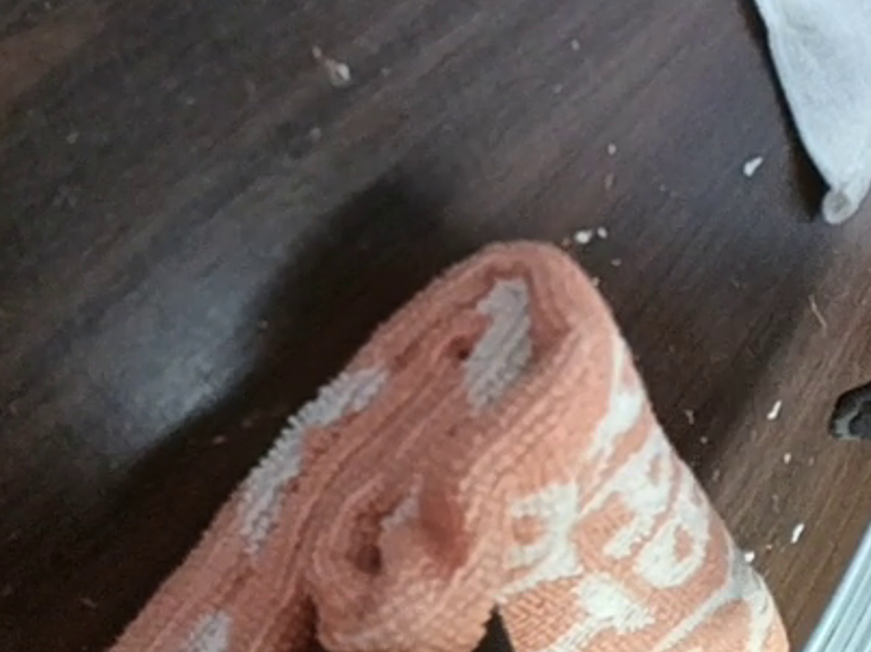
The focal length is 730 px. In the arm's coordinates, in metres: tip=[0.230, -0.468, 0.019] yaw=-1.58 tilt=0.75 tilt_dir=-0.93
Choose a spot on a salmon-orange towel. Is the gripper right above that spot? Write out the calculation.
Salmon-orange towel: at (486, 460)
Going straight down, the gripper lands at: (394, 591)
Offset right in the image ≈ -0.008 m, after correcting for the viewing angle (in raw pixels, the point is right of the landing spot)
Offset up in the image ≈ 0.030 m
Image right, in the arm's axes = (cos(yaw), sin(yaw)) = (cos(-1.58), sin(-1.58)) = (-0.009, -1.000)
Image up, in the arm's axes = (-sin(yaw), cos(yaw)) = (1.000, -0.009)
Move = offset right × image right + offset up × image up = -0.008 × (-0.009, -1.000) + 0.030 × (1.000, -0.009) = (0.030, 0.008) m
Target = tip + move = (0.230, -0.468) + (0.030, 0.008) = (0.260, -0.460) m
Length of the move = √(0.030² + 0.008²) = 0.031 m
Lined up (within 0.02 m)? 0.031 ≥ 0.02, so no
